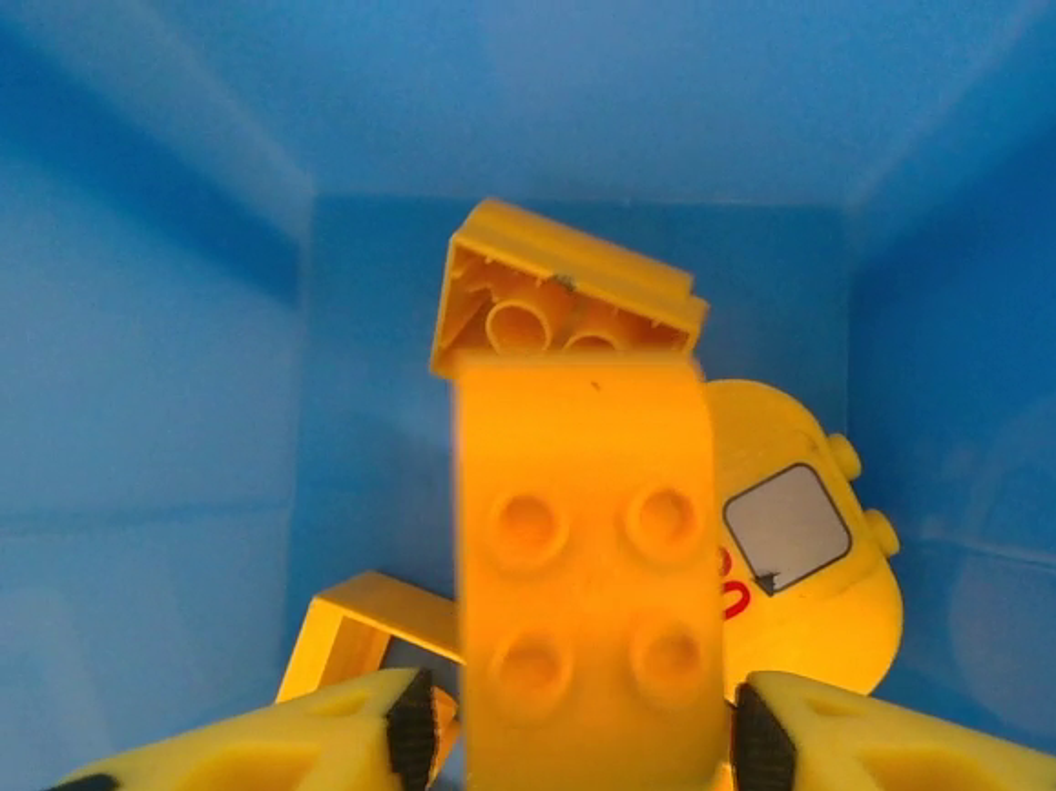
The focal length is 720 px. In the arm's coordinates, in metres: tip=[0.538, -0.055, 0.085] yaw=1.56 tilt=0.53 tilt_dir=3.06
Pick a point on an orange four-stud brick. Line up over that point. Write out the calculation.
Orange four-stud brick: at (584, 584)
Where the gripper would land: (583, 704)
Offset right in the picture: about 0.000 m
Offset up in the picture: about 0.018 m
Picture right, in the arm's axes = (cos(yaw), sin(yaw)) = (cos(1.56), sin(1.56)) = (0.011, 1.000)
Picture up, in the arm's axes = (-sin(yaw), cos(yaw)) = (-1.000, 0.011)
Move = offset right * picture right + offset up * picture up = 0.000 * (0.011, 1.000) + 0.018 * (-1.000, 0.011) = (-0.018, 0.000) m
Goal = tip + move = (0.538, -0.055) + (-0.018, 0.000) = (0.520, -0.055) m
Distance to move = sqrt((-0.018)^2 + 0.000^2) = 0.018 m
Lined up already (within 0.02 m)? 0.018 < 0.02, so yes
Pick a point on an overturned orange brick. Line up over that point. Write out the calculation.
Overturned orange brick: at (557, 301)
Where the gripper would land: (583, 704)
Offset right in the picture: about -0.003 m
Offset up in the picture: about 0.063 m
Picture right, in the arm's axes = (cos(yaw), sin(yaw)) = (cos(1.56), sin(1.56)) = (0.011, 1.000)
Picture up, in the arm's axes = (-sin(yaw), cos(yaw)) = (-1.000, 0.011)
Move = offset right * picture right + offset up * picture up = -0.003 * (0.011, 1.000) + 0.063 * (-1.000, 0.011) = (-0.063, -0.002) m
Goal = tip + move = (0.538, -0.055) + (-0.063, -0.002) = (0.475, -0.057) m
Distance to move = sqrt((-0.063)^2 + (-0.002)^2) = 0.063 m
Lined up already (within 0.02 m)? 0.063 >= 0.02, so no
